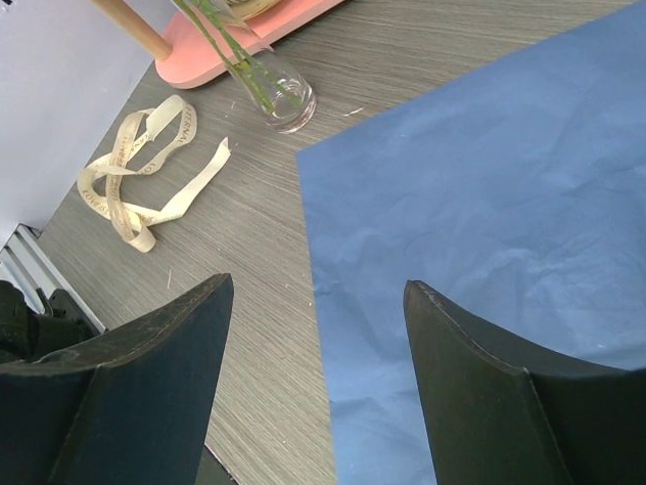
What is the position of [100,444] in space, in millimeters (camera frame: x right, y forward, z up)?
(-37, 66, -33)

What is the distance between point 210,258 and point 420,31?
34.5cm

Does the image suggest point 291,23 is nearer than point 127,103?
Yes

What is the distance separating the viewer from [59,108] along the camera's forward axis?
657 mm

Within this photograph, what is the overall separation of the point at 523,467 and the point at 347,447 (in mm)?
293

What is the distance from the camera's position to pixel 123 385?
71 mm

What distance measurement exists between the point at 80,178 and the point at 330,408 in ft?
1.663

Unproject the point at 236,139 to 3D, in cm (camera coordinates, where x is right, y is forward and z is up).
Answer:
(-11.0, 50.9, 13.1)

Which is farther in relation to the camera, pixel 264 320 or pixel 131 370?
pixel 264 320

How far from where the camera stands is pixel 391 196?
385mm

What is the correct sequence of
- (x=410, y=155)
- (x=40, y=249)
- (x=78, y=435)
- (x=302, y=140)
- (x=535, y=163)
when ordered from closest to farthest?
(x=78, y=435) < (x=535, y=163) < (x=410, y=155) < (x=302, y=140) < (x=40, y=249)

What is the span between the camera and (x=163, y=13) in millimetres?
706

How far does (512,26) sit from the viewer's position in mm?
384

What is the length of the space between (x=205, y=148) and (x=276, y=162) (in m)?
0.124

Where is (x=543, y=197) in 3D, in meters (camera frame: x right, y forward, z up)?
(0.179, 0.322, 0.036)

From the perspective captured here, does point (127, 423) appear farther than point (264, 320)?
No

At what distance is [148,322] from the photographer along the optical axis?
9.7cm

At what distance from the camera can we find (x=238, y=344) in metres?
0.410

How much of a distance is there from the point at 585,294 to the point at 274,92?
13.74 inches

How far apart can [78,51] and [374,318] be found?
25.43 inches

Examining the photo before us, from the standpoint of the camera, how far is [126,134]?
607 millimetres

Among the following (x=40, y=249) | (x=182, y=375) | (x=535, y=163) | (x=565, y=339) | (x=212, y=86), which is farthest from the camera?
(x=40, y=249)

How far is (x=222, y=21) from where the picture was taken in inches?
14.56
